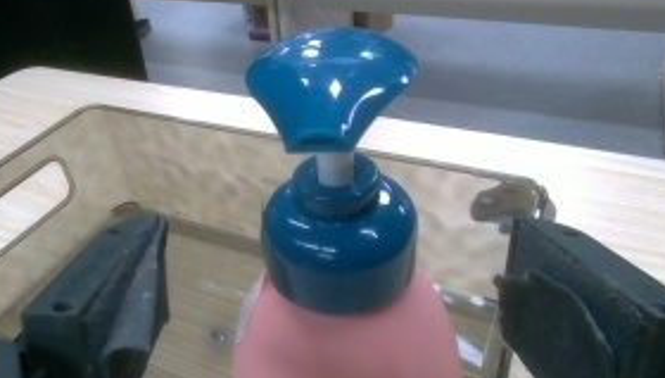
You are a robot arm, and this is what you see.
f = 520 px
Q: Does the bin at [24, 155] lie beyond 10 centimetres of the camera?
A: Yes.
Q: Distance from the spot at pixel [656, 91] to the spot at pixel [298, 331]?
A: 201 centimetres.
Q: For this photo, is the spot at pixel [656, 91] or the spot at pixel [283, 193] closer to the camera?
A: The spot at pixel [283, 193].
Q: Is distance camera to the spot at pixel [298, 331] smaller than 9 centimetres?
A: No.
